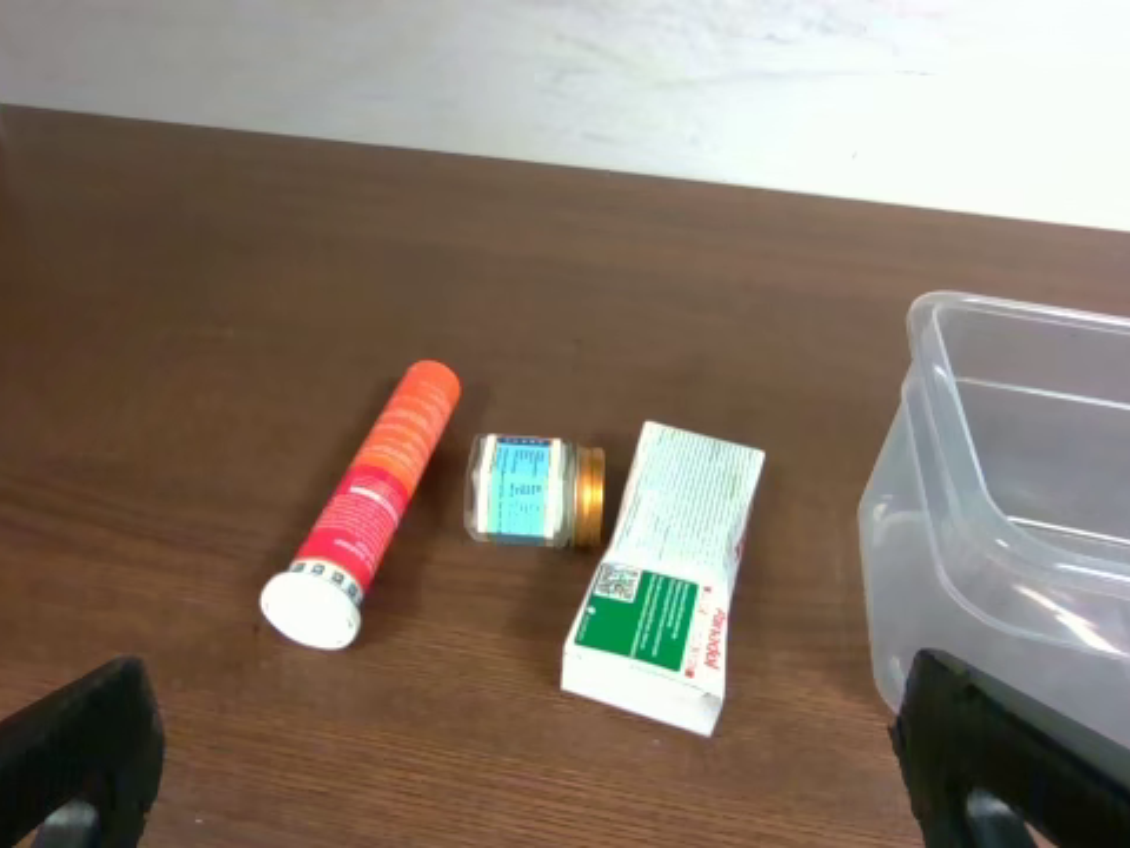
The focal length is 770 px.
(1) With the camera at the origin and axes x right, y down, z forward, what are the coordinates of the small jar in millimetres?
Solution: -2, 18, 284
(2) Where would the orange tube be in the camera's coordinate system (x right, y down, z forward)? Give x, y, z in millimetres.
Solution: -73, 55, 253
